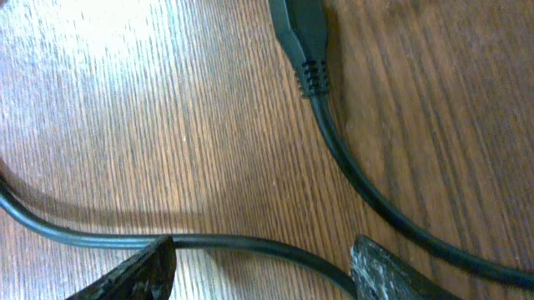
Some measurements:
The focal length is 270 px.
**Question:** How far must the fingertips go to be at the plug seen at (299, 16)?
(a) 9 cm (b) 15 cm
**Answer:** (a)

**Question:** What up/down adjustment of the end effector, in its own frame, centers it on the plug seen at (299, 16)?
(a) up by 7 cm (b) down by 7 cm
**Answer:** (a)

